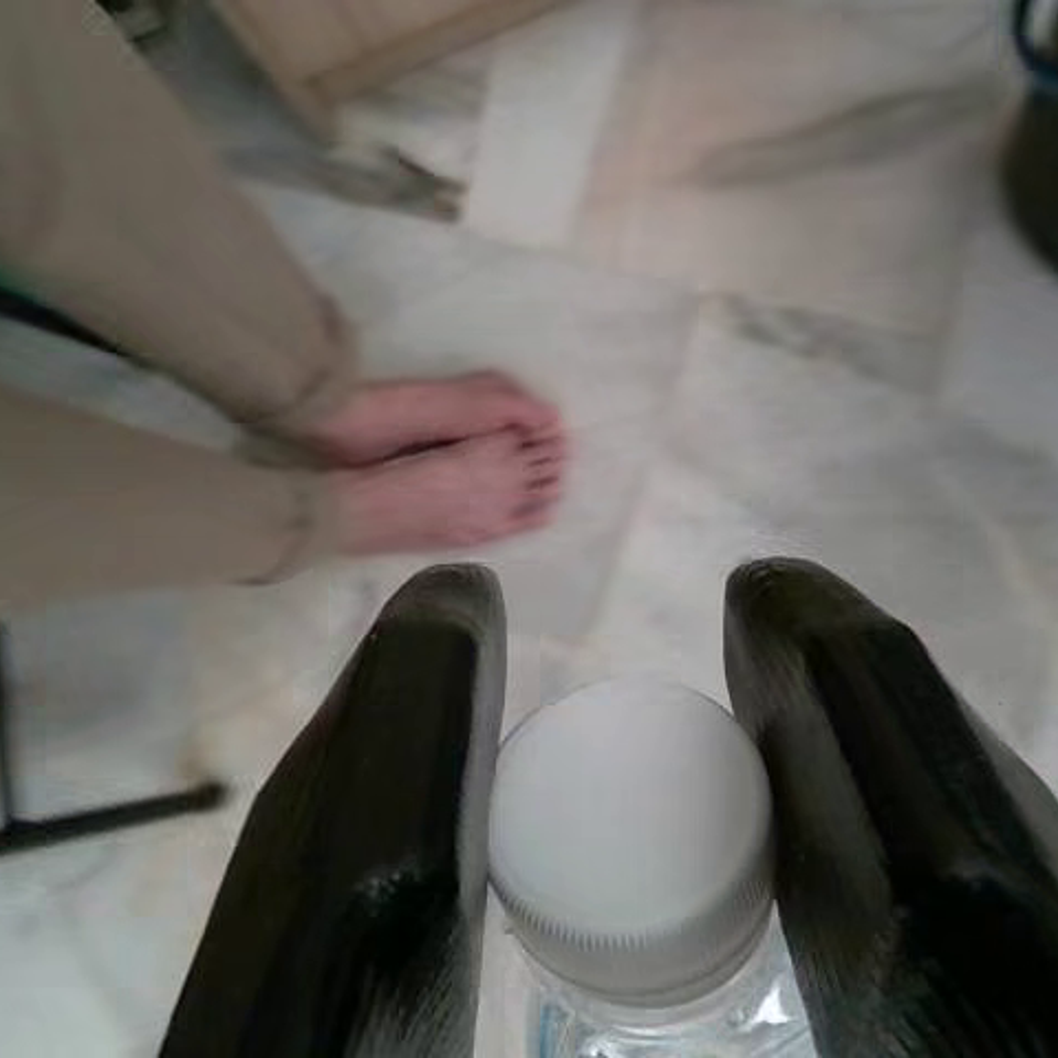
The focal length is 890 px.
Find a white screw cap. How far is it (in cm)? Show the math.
Pixel: (631, 836)
Opposite edges: (631, 679), (631, 1001)
Size in pixels = 1001 - 679 = 322 px
True size ≈ 2.9 cm
Distance from the camera = focal length × true size / size in pixels = 890 × 2.9 / 322 = 8.0 cm
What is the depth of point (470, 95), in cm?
85.0
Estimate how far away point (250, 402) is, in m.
0.623
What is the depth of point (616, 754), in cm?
8.4
